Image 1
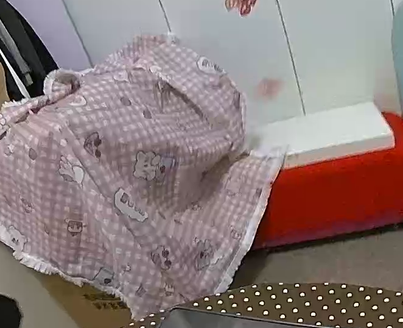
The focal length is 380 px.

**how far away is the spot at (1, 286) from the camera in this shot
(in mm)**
I'd say 936 mm.

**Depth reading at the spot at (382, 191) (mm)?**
1129 mm, roughly.

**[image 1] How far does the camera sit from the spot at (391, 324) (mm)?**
About 242 mm from the camera.

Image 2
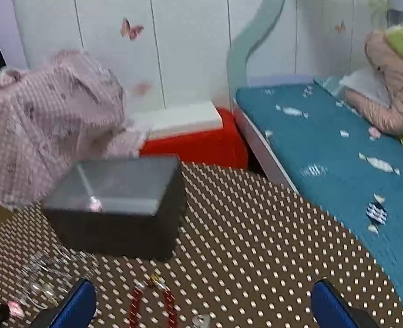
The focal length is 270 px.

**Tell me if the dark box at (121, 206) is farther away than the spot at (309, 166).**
no

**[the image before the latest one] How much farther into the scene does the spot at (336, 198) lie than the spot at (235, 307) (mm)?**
851 mm, approximately.

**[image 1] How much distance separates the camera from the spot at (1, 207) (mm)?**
895 mm, roughly.

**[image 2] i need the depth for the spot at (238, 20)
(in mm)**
The camera is 1332 mm from the spot at (238, 20).

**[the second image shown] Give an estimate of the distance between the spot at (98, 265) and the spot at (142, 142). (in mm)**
Around 1046 mm.

